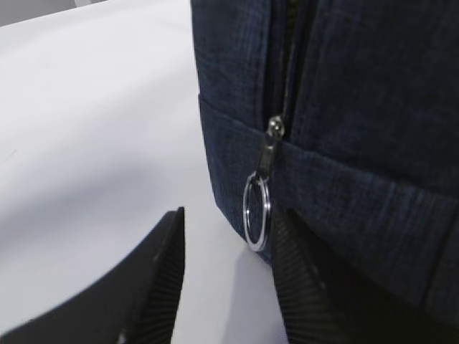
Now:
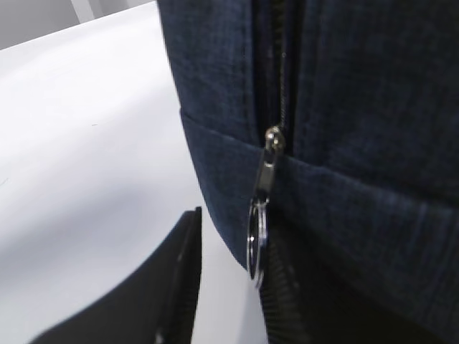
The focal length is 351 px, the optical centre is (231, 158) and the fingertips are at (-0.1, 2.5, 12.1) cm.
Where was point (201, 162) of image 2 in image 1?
[212, 142]
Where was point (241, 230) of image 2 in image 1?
[240, 204]
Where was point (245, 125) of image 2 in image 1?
[253, 111]
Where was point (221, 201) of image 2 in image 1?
[226, 177]
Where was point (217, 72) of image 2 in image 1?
[235, 66]
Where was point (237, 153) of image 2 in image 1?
[243, 136]
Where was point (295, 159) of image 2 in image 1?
[291, 144]
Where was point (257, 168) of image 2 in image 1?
[259, 149]
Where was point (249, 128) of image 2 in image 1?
[256, 115]
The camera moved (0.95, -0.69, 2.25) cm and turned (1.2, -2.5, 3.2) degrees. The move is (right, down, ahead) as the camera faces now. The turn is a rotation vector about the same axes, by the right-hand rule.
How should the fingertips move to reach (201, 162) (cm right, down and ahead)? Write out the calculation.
Same point in image 1: (212, 142)
Lens distortion: small
Without the rotation = (212, 142) rotated by (-1.2, 2.5, -3.2) degrees = (227, 150)
Parallax in x = 227 - 201 = 26 px
Pixels from centre = 227 - 231 = -4 px
Depth = (focal length × move right - pixels from centre × move ahead) / parallax = (351 × 0.95 - (-4) × 2.25) / 26 = (333.45 - (-9)) / 26 = 342.45 / 26 = 13.2 cm
Right of the camera = (x - centre x) × depth / focal length = (201 - 231) × 13.2 / 351 = -1.1 cm
Down from the camera = (y - centre y) × depth / focal length = (162 - 158) × 13.2 / 351 = 0.2 cm
Offset = (right, down, depth) - fingertips = (-1.1, 0.2, 13.2) - (-0.1, 2.5, 12.1) = (-1.0, -2.3, 1.1) cm
If I closed now, would that point be between the fingertips? no
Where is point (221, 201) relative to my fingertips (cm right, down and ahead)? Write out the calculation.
Same point in image 1: (226, 177)
Lens distortion: small
Without the rotation = (226, 177) rotated by (-1.2, 2.5, -3.2) degrees = (243, 184)
Parallax in x = 243 - 221 = 22 px
Pixels from centre = 243 - 231 = 12 px
Depth = (focal length × move right - pixels from centre × move ahead) / parallax = (351 × 0.95 - 12 × 2.25) / 22 = (333.45 - 27) / 22 = 306.45 / 22 = 13.9 cm
Right of the camera = (x - centre x) × depth / focal length = (221 - 231) × 13.9 / 351 = -0.4 cm
Down from the camera = (y - centre y) × depth / focal length = (201 - 158) × 13.9 / 351 = 1.7 cm
Offset = (right, down, depth) - fingertips = (-0.4, 1.7, 13.9) - (-0.1, 2.5, 12.1) = (-0.3, -0.8, 1.8) cm
If I closed now, would that point be between the fingertips? no
